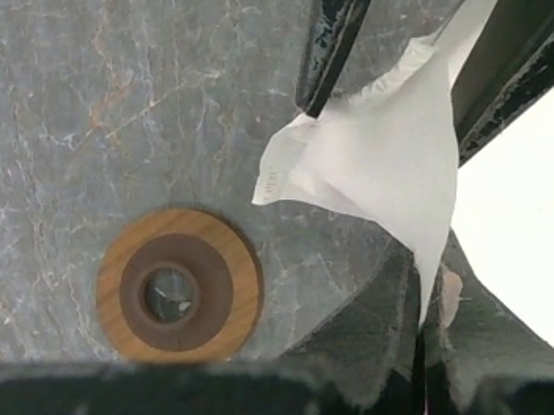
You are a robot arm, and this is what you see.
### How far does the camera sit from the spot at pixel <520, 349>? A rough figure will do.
approx. 0.08 metres

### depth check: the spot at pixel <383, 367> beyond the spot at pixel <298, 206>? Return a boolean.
false

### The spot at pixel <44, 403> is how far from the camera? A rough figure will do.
approx. 0.04 metres

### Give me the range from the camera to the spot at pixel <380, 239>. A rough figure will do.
approx. 0.41 metres

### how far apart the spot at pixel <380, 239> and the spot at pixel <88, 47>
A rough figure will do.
approx. 0.22 metres

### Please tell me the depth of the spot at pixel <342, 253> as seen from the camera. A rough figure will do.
approx. 0.42 metres

